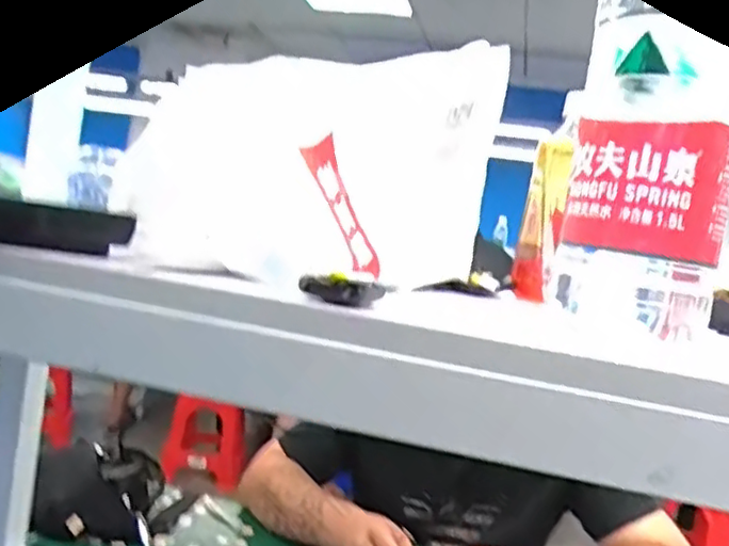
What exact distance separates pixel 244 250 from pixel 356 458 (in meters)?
0.722

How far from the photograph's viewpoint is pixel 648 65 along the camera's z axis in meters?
0.374

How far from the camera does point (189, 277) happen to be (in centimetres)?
41.9

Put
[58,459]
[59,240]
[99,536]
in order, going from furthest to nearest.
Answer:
1. [58,459]
2. [99,536]
3. [59,240]

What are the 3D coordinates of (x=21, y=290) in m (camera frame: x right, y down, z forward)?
(-0.192, 0.010, 0.406)

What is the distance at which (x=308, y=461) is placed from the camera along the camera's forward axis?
1176 millimetres

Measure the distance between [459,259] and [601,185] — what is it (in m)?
0.187

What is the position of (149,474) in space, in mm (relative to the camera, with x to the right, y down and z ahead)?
(-330, 309, 1112)

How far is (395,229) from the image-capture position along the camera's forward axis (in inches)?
19.79

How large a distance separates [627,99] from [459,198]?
171 mm

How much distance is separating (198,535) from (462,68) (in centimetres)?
86.4

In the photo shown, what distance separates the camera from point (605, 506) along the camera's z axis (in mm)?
1029

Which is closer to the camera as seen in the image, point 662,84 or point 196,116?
point 662,84

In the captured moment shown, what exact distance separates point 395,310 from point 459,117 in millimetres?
136

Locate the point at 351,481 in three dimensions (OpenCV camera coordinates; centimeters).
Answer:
(-2.2, 35.1, 122.1)

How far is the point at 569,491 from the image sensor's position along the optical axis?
1041mm

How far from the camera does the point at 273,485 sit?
1016 mm

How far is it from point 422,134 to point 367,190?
0.063 m

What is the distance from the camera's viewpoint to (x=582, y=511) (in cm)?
103.2

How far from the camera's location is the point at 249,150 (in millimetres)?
541

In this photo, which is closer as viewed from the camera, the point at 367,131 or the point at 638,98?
the point at 638,98

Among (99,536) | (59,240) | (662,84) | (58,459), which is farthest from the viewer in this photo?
(58,459)

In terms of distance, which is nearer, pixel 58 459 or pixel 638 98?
pixel 638 98
